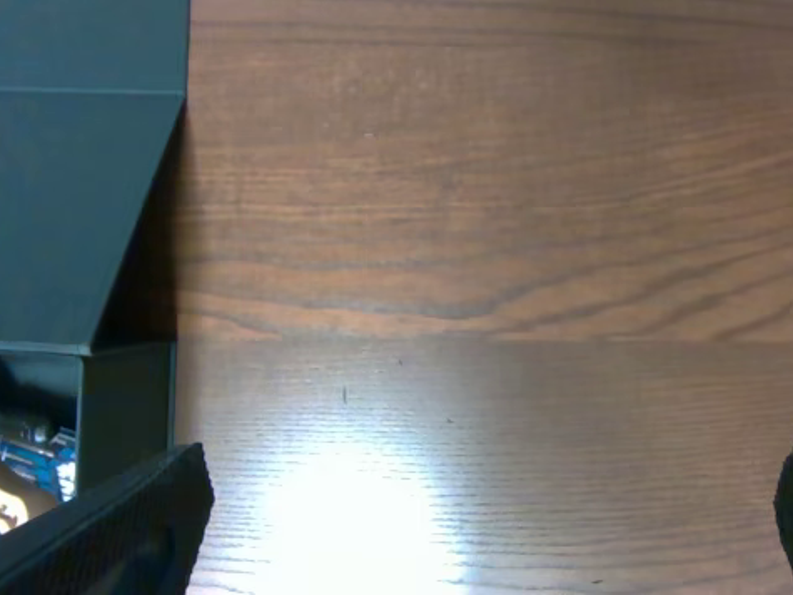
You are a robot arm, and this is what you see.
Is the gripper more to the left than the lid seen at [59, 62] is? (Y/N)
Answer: N
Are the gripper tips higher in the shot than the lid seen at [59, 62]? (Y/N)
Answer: N
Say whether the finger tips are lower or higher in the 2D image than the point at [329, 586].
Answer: higher
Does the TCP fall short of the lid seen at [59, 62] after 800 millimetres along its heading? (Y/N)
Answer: N
